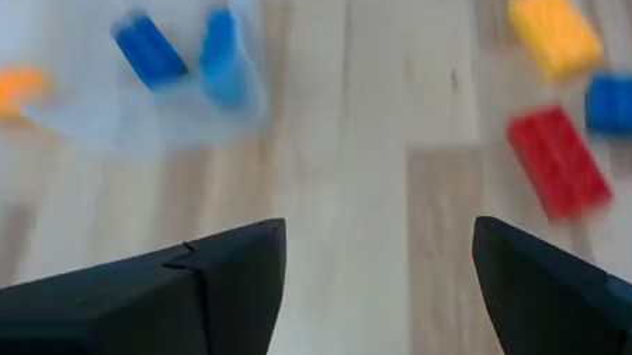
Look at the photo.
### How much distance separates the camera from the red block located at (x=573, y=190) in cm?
24.8 centimeters

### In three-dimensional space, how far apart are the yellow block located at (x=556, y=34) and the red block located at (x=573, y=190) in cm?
10.6 centimeters

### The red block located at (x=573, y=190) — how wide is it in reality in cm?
3.5 centimeters

